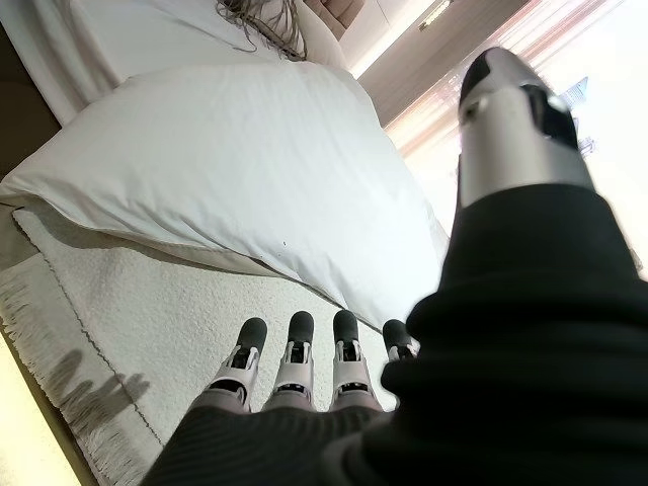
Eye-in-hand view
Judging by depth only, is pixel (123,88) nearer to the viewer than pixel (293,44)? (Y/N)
Y
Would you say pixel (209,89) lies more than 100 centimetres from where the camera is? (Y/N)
N
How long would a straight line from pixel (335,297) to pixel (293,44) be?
About 129.6 centimetres
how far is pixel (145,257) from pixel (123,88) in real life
About 25.5 centimetres
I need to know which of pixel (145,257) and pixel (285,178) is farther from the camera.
Pixel (285,178)
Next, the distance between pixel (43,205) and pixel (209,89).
About 29.6 centimetres
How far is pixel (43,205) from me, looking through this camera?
About 39.2 centimetres
